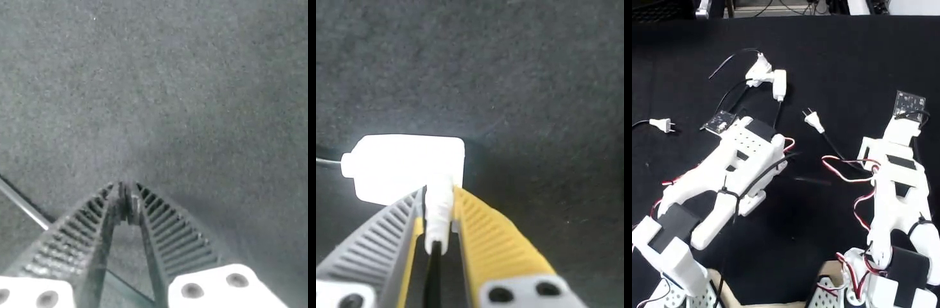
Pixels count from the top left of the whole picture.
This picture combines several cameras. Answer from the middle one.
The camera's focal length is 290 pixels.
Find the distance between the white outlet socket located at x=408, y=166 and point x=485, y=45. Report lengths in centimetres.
5.9 centimetres
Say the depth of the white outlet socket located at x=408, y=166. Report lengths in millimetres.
128 millimetres
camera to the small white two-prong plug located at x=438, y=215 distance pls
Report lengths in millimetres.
117 millimetres
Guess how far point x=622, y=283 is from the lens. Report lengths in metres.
0.152 metres
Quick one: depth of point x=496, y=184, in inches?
5.2 inches
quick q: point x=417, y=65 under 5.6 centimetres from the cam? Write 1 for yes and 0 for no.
0
